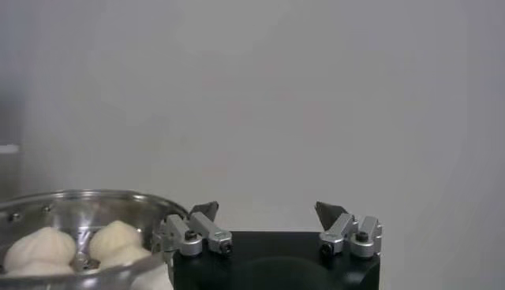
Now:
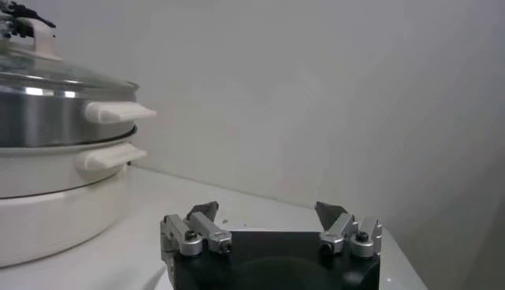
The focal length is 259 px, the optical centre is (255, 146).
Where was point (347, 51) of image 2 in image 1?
[432, 167]
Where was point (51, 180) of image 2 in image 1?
out of view
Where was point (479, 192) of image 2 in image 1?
out of view
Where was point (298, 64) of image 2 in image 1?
[369, 179]
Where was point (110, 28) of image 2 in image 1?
[178, 136]
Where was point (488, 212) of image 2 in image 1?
out of view
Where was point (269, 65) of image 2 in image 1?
[334, 179]
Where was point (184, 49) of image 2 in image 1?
[243, 157]
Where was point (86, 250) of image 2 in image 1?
out of view
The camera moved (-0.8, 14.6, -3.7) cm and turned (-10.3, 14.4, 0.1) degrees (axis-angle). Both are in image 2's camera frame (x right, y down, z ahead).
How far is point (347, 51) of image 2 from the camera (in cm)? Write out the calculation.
Same point in image 1: (432, 167)
Lens distortion: small
With the camera's turn undone = (432, 167) rotated by (10.3, -14.4, -0.1) degrees = (349, 120)
Shift in y = 120 - 51 = 69 px
Pixels from centre = 120 - 146 = -26 px
Depth = (focal length * move down - pixels from centre * move ahead) / shift = (259 * 14.6 - (-26) * (-3.7)) / 69 = (3781.4 - 96.2) / 69 = 3685.2 / 69 = 53.4 cm
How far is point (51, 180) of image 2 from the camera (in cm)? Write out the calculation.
Same point in image 1: out of view, so can't triangulate
Estimated depth ≈ 28.8 cm
